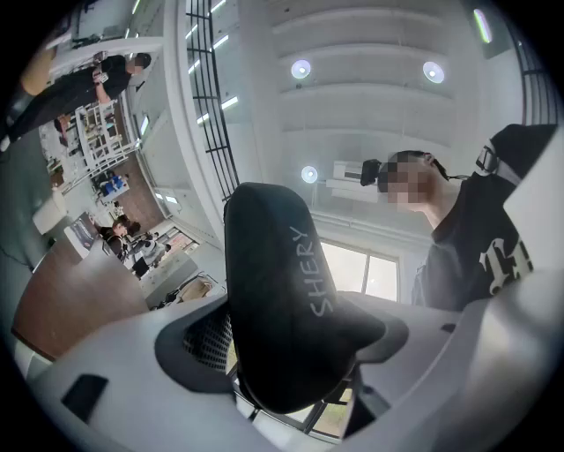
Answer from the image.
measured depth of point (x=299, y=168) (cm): 439
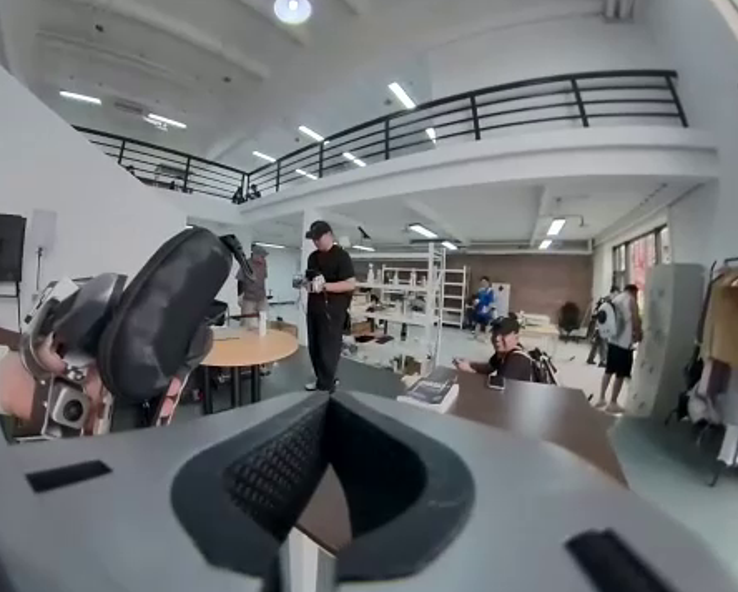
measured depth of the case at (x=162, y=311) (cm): 13
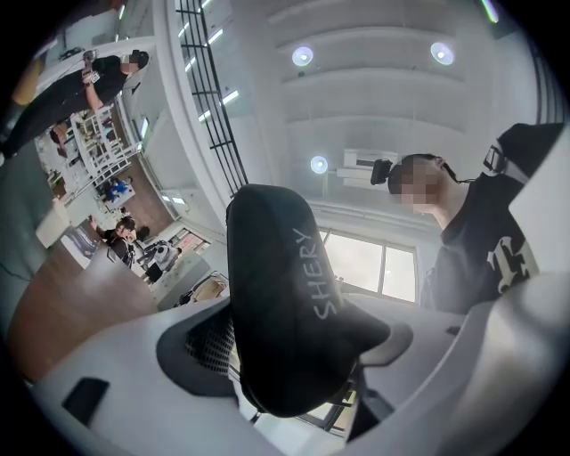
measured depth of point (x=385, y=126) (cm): 252
